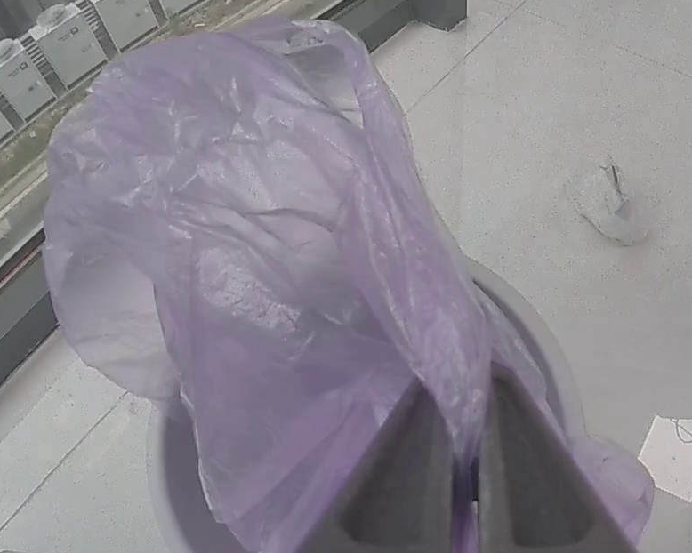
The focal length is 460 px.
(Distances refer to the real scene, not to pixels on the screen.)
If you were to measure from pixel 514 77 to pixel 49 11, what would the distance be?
0.632m

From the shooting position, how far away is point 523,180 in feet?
1.814

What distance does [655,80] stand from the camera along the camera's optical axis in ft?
1.897

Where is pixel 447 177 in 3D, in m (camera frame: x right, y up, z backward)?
(0.129, 0.124, -0.577)

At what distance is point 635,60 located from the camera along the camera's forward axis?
23.81 inches

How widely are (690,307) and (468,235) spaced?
10.80 inches

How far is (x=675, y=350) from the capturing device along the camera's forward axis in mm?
428

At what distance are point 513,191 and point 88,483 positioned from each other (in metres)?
0.595

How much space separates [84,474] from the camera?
49.6cm

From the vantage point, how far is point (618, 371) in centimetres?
43.7

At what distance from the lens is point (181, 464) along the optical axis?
0.846ft

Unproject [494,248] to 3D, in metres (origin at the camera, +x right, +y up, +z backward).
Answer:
(0.170, 0.028, -0.525)

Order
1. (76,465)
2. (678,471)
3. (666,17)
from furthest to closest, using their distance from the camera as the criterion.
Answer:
(666,17) > (76,465) > (678,471)

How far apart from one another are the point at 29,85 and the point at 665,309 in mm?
746

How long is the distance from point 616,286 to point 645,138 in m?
0.243

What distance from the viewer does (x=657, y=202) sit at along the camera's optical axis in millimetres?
499

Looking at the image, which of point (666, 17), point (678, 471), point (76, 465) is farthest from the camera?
point (666, 17)

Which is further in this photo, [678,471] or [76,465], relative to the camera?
[76,465]

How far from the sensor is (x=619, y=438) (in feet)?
1.352

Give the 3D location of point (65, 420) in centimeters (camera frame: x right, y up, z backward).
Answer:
(-32.4, -17.9, -52.6)

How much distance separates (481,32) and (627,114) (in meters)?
0.295

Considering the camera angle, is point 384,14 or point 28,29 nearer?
point 28,29

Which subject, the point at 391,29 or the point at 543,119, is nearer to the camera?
the point at 543,119
